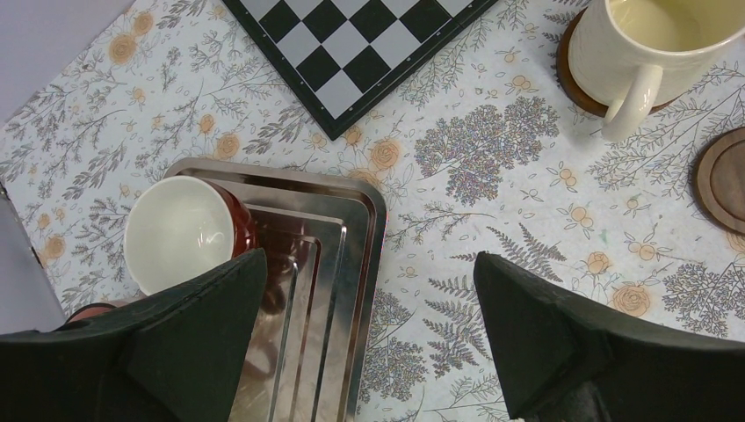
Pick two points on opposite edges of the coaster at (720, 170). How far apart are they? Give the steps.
Physical size ≈ 6.9 cm
Edges: (719, 138), (719, 223)
Size in pixels = 223 − 138 = 85 px
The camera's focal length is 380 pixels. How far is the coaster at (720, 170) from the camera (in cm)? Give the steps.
Distance = focal length × physical size ÷ size in pixels = 380 × 6.9 ÷ 85 = 30.8 cm
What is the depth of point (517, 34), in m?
0.35
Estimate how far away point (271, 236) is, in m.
0.39
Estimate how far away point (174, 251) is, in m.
0.37
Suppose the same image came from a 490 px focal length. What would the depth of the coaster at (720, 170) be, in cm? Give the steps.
Distance = focal length × physical size ÷ size in pixels = 490 × 6.9 ÷ 85 = 39.8 cm
